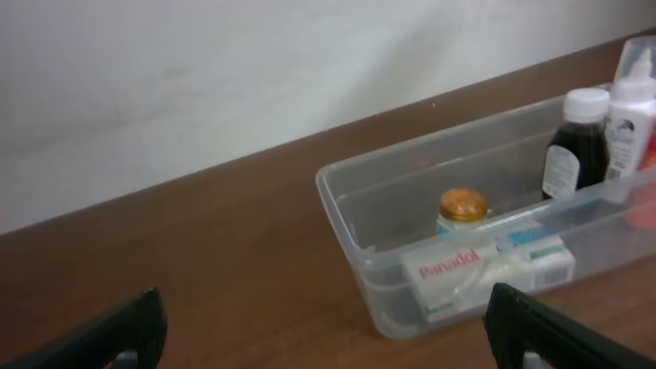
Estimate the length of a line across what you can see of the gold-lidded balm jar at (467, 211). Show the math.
Physical span ≈ 3.9 cm
Opposite edges: (440, 211), (487, 211)
Apparent span = 487 - 440 = 47 px
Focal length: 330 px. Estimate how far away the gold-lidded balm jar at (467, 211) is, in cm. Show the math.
Depth = focal length * physical span / apparent span = 330 * 3.9 / 47 = 27.4 cm
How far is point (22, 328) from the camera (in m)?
0.348
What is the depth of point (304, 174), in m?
0.505
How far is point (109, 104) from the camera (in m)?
0.507
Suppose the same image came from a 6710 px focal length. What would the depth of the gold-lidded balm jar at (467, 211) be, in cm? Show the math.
Depth = focal length * physical span / apparent span = 6710 * 3.9 / 47 = 556.8 cm
